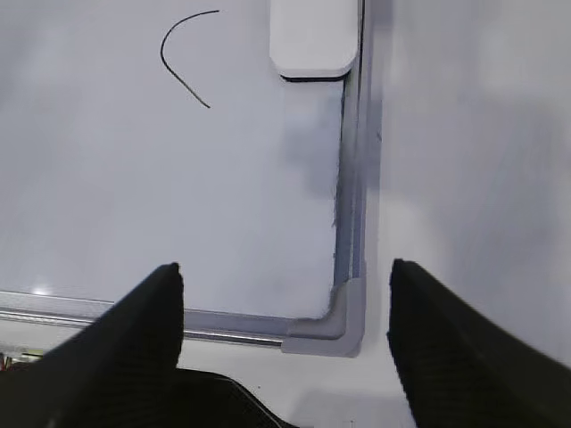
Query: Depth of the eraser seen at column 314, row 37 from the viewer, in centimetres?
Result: The eraser seen at column 314, row 37 lies at roughly 30.1 centimetres from the camera.
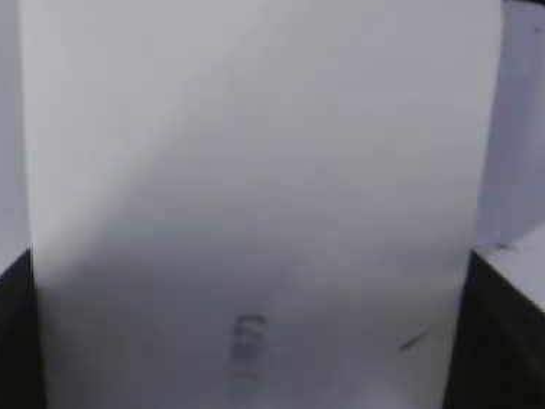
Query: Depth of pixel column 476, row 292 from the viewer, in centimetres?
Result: Pixel column 476, row 292 lies at roughly 9.9 centimetres from the camera.
